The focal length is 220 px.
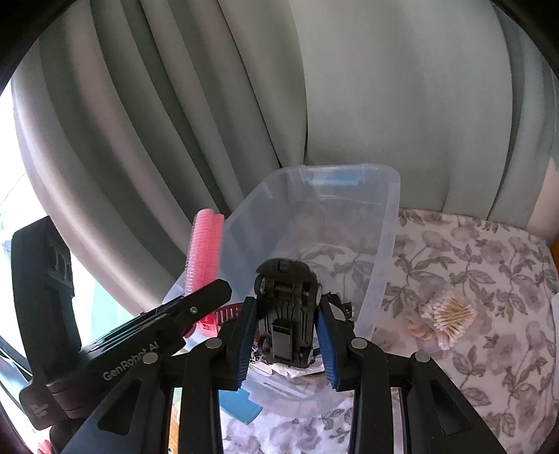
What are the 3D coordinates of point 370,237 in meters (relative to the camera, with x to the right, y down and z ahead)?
(0.167, -0.015, 0.385)

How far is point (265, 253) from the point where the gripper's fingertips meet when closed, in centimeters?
26.7

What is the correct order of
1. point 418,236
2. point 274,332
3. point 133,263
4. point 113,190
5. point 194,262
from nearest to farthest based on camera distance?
point 274,332 → point 194,262 → point 113,190 → point 133,263 → point 418,236

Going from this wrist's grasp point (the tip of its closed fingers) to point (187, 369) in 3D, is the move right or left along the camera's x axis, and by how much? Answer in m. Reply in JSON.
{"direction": "left", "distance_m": 0.033}

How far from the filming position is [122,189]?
213mm

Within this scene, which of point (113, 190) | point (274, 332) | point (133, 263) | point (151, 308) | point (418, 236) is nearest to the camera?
point (274, 332)

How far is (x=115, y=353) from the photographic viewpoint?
65 mm

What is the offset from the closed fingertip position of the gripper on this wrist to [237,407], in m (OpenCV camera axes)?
(-0.037, 0.093, 0.005)

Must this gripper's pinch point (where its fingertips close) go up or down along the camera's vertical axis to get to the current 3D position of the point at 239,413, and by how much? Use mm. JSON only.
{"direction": "down", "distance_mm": 96}

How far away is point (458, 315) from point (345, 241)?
0.814ft

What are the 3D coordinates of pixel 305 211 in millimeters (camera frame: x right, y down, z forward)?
(42, -61, 380)

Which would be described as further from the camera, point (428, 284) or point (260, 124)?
point (260, 124)

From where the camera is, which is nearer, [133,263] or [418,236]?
[133,263]

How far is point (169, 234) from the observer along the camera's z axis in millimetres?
277

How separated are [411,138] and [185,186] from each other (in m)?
0.36

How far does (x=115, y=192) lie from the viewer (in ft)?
0.68

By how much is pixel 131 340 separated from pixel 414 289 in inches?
13.68

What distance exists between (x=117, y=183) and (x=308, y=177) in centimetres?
27.7

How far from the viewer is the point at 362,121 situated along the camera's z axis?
0.27 metres

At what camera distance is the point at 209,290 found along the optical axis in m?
0.14

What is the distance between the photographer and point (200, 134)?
292 mm

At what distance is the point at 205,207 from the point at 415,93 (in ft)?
1.23

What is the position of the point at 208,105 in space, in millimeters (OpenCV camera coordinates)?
(-116, -221, 273)

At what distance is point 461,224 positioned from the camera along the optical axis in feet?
1.04

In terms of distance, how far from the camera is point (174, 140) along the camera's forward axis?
0.834ft

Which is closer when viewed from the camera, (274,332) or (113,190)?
(274,332)

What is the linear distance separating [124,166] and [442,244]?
507 millimetres
